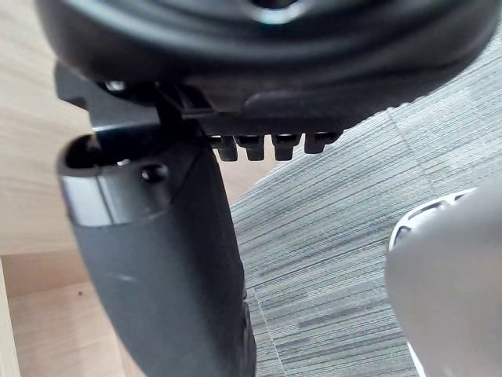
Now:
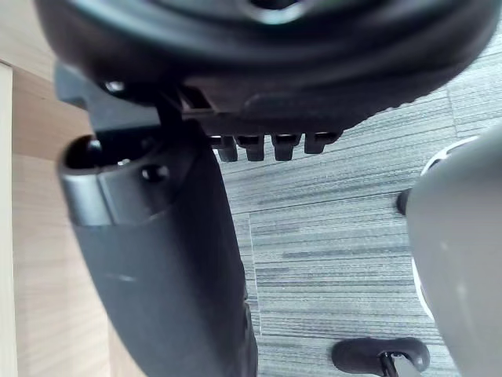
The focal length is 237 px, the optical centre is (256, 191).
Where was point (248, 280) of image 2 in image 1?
[271, 359]
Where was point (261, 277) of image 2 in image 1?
[284, 353]
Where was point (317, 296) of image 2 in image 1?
[345, 362]
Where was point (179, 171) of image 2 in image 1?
on the gripper
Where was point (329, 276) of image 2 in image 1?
[351, 338]
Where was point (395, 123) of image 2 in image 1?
[365, 173]
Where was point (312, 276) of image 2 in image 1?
[334, 342]
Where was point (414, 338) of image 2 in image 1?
out of view
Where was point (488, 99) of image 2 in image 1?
[442, 133]
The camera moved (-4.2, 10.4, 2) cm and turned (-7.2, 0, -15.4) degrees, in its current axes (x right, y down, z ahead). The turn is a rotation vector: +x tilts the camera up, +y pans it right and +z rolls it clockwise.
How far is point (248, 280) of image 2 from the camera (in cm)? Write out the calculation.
In image 1: (271, 359)
Lens distortion: small
Without the rotation = (271, 359) rotated by (7.2, 0, 15.4) degrees = (232, 316)
Shift in y = 316 − 280 = 36 px
Pixels from centre = 316 − 191 = 125 px
Depth = (focal length × move down − pixels from centre × move ahead) / shift = (237 × 10.4 − 125 × 2) / 36 = (2464.8 − 250) / 36 = 2214.8 / 36 = 61.5 cm
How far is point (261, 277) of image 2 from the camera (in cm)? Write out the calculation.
In image 1: (284, 353)
Lens distortion: small
Without the rotation = (284, 353) rotated by (7.2, 0, 15.4) degrees = (245, 314)
Shift in y = 314 − 277 = 37 px
Pixels from centre = 314 − 191 = 123 px
Depth = (focal length × move down − pixels from centre × move ahead) / shift = (237 × 10.4 − 123 × 2) / 37 = (2464.8 − 246) / 37 = 2218.8 / 37 = 60.0 cm
